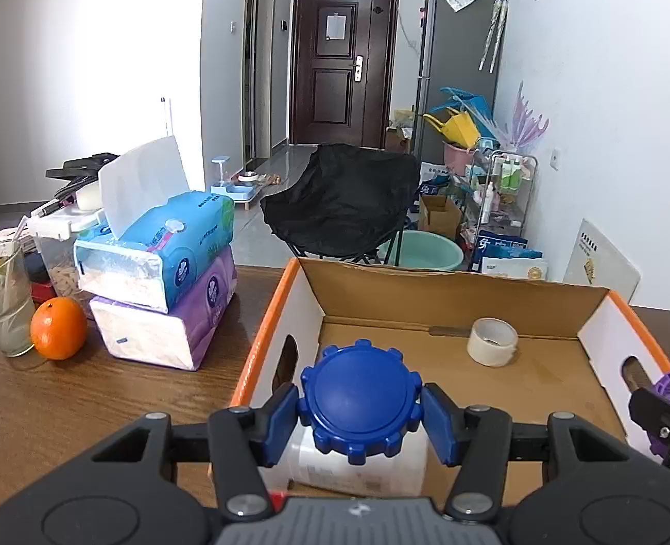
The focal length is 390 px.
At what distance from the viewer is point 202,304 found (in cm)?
32.7

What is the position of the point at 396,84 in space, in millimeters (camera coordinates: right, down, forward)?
(664, -2151, 4001)

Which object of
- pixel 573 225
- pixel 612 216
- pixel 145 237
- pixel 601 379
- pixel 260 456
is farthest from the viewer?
pixel 573 225

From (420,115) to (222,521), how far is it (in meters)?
2.846

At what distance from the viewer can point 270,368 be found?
247 millimetres

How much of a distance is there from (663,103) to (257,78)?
3.515 meters

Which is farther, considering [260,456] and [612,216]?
[612,216]

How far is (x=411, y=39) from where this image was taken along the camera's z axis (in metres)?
3.718

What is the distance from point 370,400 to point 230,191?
104.08 inches

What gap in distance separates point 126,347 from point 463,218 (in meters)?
1.978

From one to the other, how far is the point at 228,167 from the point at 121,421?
293.2cm

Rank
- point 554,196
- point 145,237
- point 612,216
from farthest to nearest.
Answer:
point 554,196 > point 612,216 > point 145,237

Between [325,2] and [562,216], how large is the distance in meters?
3.755

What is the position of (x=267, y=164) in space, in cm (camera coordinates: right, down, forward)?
(-66.4, -104.9, 360.6)

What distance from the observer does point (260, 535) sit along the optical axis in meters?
0.049

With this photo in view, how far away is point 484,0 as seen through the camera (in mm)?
2073

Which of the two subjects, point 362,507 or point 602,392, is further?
point 602,392

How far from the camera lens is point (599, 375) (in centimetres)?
30.5

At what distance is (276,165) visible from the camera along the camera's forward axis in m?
3.559

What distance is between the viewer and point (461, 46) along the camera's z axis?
2295mm

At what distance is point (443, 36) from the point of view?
7.494 feet

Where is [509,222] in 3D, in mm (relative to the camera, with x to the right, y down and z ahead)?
(875, -264, 1805)
